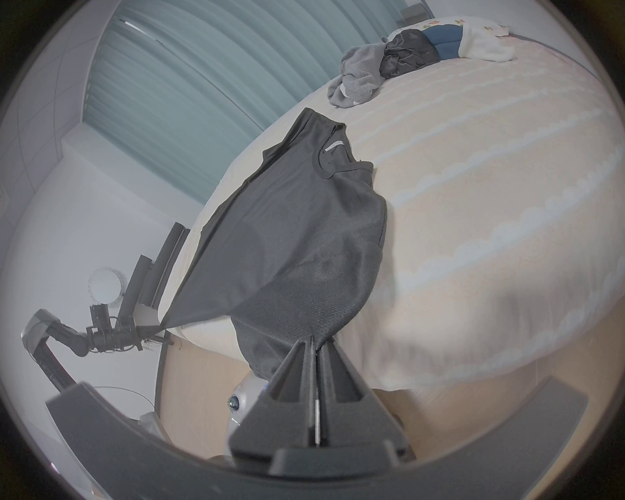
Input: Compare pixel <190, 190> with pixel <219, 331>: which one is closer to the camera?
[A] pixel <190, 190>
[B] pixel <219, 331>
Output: B
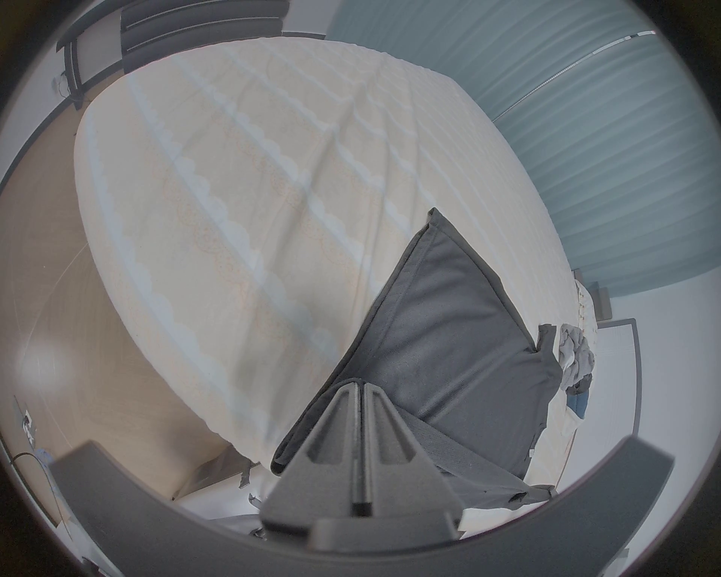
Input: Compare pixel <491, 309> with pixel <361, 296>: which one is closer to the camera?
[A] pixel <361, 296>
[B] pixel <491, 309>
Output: A
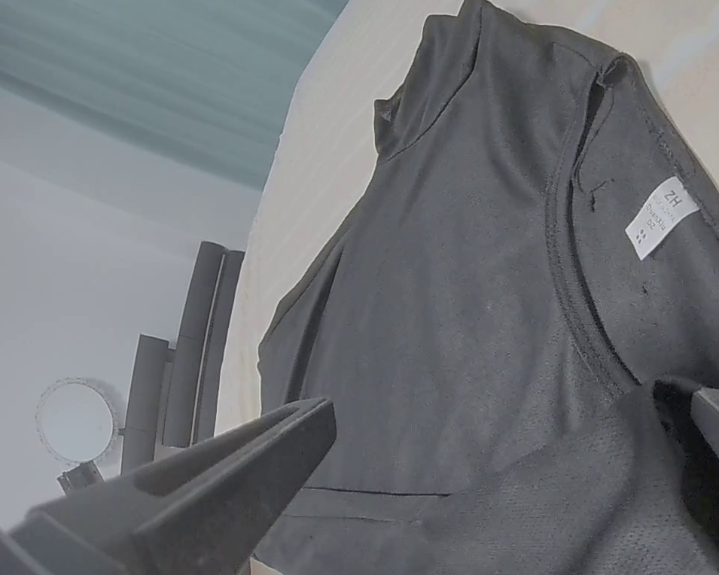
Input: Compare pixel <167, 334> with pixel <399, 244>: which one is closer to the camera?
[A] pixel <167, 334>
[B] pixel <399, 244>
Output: B
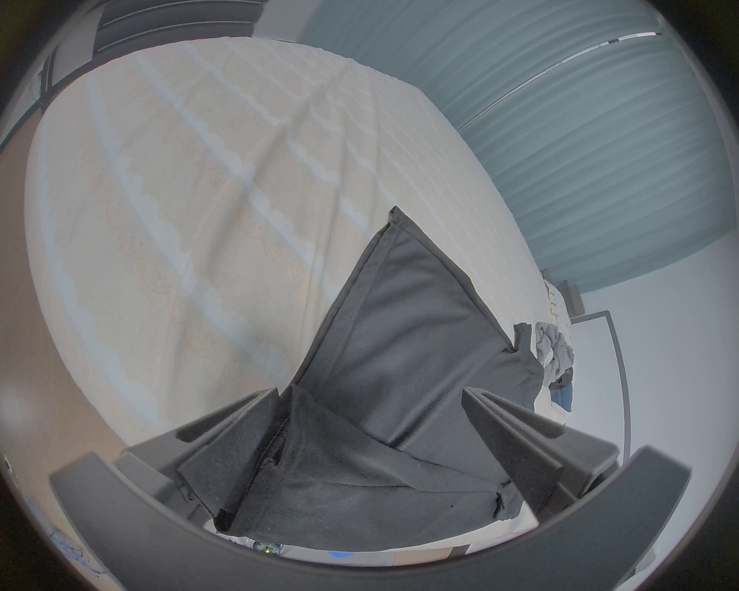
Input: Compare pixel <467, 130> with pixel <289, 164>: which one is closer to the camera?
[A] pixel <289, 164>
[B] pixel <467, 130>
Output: A
